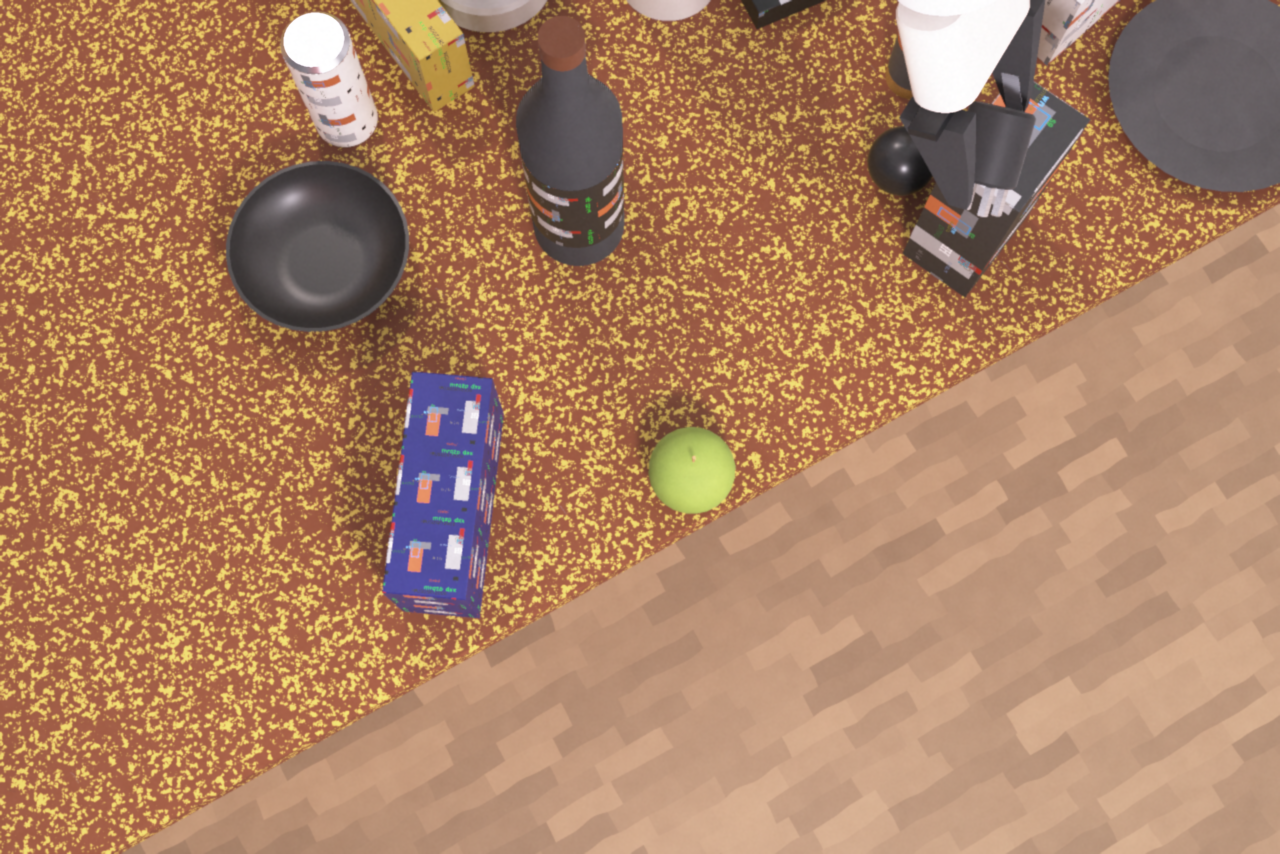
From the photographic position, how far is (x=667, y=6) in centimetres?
124.1

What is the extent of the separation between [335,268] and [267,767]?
0.40 m

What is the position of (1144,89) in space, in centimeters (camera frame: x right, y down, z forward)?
(43.0, -28.7, 123.9)

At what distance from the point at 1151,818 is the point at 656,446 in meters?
1.00

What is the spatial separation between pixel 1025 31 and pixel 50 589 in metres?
0.83

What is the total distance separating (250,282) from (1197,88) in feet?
2.67

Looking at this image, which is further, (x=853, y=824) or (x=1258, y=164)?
(x=853, y=824)

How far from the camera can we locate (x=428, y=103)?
1.24m

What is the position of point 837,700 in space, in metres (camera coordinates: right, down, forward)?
(0.246, 0.340, 1.810)

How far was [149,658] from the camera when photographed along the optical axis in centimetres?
112.0

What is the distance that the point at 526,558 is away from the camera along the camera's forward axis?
1.14 metres

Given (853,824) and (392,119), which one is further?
(853,824)

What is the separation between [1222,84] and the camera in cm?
124.5

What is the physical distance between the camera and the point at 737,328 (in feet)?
3.91

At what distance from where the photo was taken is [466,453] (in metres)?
1.06

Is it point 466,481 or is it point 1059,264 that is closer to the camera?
point 466,481

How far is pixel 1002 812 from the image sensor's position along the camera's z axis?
1776mm
